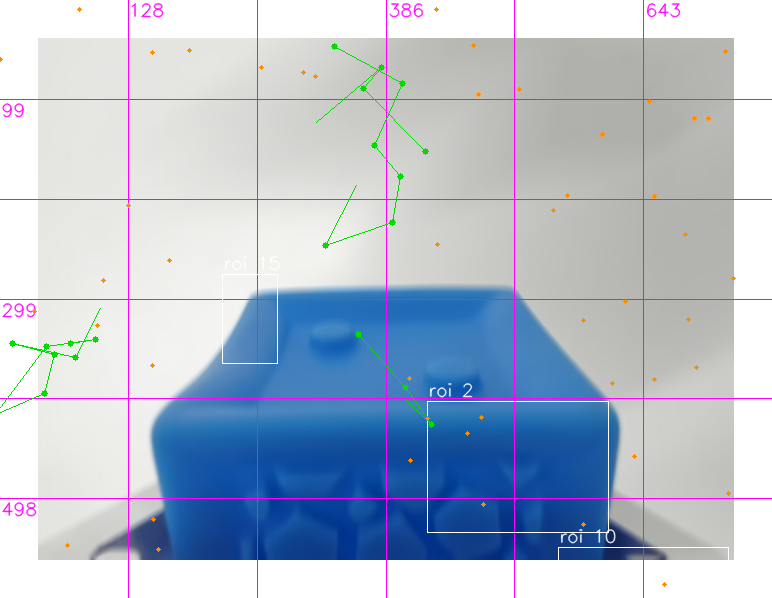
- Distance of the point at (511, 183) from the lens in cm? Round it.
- Close to 25 centimeters.
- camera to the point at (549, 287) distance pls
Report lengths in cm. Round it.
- It's about 26 centimeters away.
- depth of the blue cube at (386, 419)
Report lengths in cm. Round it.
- I'd say 7 centimeters.
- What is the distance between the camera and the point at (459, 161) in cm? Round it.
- The camera is 25 centimeters from the point at (459, 161).
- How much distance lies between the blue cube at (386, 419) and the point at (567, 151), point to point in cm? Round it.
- Just about 21 centimeters.
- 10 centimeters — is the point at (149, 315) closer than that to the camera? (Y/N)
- N.
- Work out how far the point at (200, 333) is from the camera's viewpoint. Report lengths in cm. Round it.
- Somewhere near 27 centimeters.
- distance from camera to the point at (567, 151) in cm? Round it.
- Depth: 25 centimeters.
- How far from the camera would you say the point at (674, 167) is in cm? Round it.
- Looks like 25 centimeters.
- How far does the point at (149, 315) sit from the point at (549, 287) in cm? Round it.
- Around 20 centimeters.
